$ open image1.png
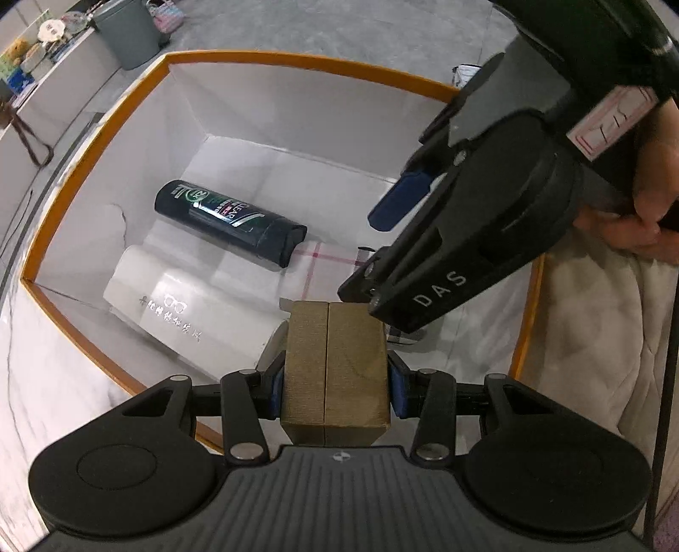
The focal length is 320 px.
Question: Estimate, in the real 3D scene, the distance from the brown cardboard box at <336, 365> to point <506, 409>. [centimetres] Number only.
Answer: 6.7

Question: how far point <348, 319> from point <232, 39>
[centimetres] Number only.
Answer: 139.2

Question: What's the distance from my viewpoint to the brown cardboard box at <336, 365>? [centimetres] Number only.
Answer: 12.0

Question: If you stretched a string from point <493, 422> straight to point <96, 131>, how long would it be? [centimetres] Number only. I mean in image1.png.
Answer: 27.9

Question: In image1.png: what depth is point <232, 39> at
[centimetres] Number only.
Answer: 96.5

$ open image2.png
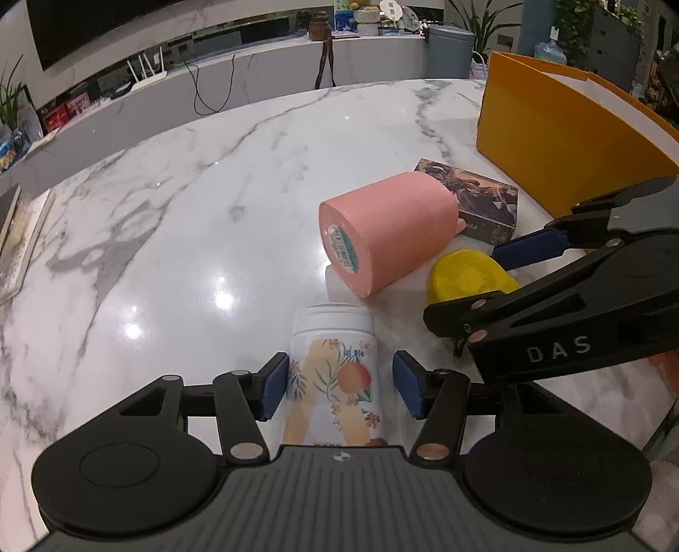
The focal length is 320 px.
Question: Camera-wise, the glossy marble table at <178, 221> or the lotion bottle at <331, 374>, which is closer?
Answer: lotion bottle

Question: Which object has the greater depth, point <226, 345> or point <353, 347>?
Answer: point <226, 345>

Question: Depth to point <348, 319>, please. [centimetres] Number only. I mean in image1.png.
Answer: 13.2

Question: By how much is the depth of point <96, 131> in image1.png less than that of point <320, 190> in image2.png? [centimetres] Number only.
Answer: 10.3

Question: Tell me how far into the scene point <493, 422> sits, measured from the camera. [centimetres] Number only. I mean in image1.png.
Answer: 7.3

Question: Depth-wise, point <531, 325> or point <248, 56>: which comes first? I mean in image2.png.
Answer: point <531, 325>

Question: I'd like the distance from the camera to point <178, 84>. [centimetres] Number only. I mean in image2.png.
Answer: 113.2

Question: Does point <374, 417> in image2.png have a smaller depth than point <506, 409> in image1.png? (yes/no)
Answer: no

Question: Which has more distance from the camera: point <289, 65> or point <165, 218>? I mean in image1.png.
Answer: point <165, 218>

